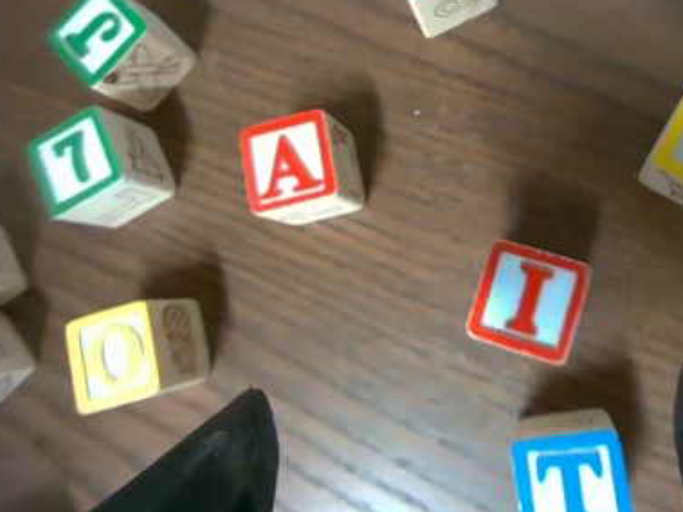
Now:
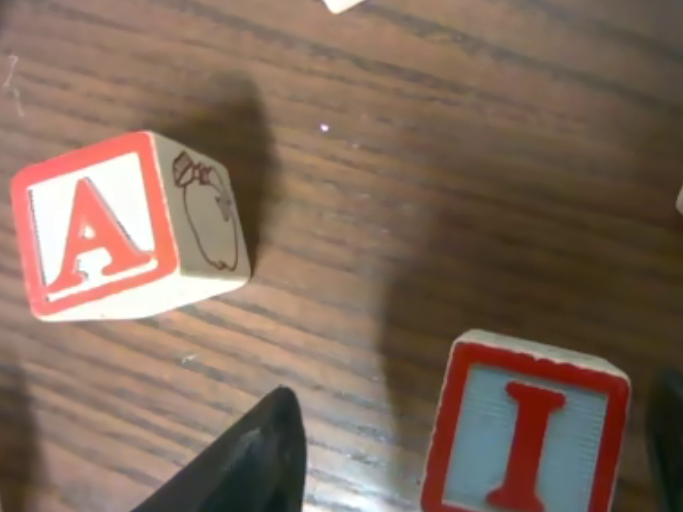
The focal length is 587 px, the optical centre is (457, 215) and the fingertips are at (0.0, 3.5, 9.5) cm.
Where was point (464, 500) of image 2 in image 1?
[492, 326]
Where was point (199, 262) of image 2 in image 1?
[344, 189]
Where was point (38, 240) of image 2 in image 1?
[255, 169]
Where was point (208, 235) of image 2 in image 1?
[347, 175]
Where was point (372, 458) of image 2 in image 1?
[435, 320]
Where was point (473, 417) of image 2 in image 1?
[501, 280]
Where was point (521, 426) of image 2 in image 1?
[527, 287]
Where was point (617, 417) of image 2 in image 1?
[580, 285]
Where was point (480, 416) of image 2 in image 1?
[505, 280]
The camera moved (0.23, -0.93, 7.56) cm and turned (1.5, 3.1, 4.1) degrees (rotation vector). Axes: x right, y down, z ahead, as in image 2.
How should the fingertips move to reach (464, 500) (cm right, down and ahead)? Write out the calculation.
Same point in image 1: (492, 326)
Lens distortion: small
Without the rotation = (492, 326) rotated by (-1.5, -3.1, -4.1) degrees = (469, 340)
Disparity in y = 340 - 500 = -160 px
Pixels from centre = 340 - 215 = 125 px
Depth = (focal length · move down - pixels from centre · move ahead) / disparity = (587 · (-0.93) - 125 · 7.56) / (-160) = (-545.91 - 945) / (-160) = -1490.91 / (-160) = 9.3 cm
Right of the camera = (x - centre x) · depth / focal length = (464 - 457) · 9.3 / 587 = 0.1 cm
Down from the camera = (y - centre y) · depth / focal length = (500 - 215) · 9.3 / 587 = 4.5 cm
Offset = (right, down, depth) - fingertips = (0.1, 4.5, 9.3) - (0.0, 3.5, 9.5) = (0.1, 1.0, -0.2) cm
Is that point where the fingertips would close? yes
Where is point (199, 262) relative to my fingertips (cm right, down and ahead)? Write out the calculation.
Same point in image 1: (344, 189)
Lens distortion: small
Without the rotation = (344, 189) rotated by (-1.5, -3.1, -4.1) degrees = (310, 214)
Disparity in x = 310 - 199 = 111 px
Pixels from centre = 310 - 457 = -147 px
Depth = (focal length · move right - pixels from centre · move ahead) / disparity = (587 · 0.23 - (-147) · 7.56) / 111 = (135.01 - (-1111.32)) / 111 = 1246.33 / 111 = 11.2 cm
Right of the camera = (x - centre x) · depth / focal length = (199 - 457) · 11.2 / 587 = -4.9 cm
Down from the camera = (y - centre y) · depth / focal length = (262 - 215) · 11.2 / 587 = 0.9 cm
Offset = (right, down, depth) - fingertips = (-4.9, 0.9, 11.2) - (0.0, 3.5, 9.5) = (-4.9, -2.6, 1.7) cm
Is that point where the fingertips would close? no
